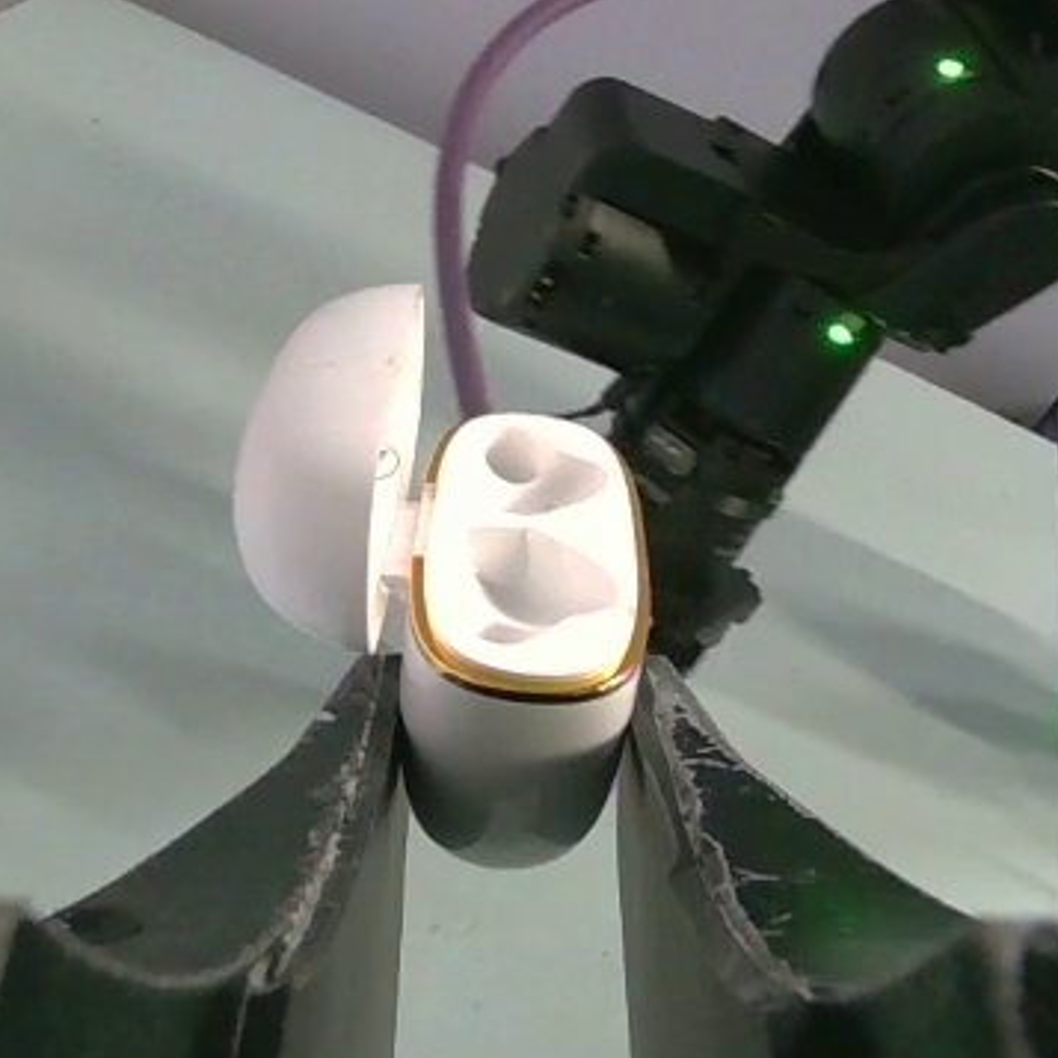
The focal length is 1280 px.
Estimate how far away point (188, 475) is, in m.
0.551
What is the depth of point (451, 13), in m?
0.819
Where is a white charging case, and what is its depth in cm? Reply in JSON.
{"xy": [508, 558], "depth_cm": 11.9}
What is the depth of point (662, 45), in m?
0.797
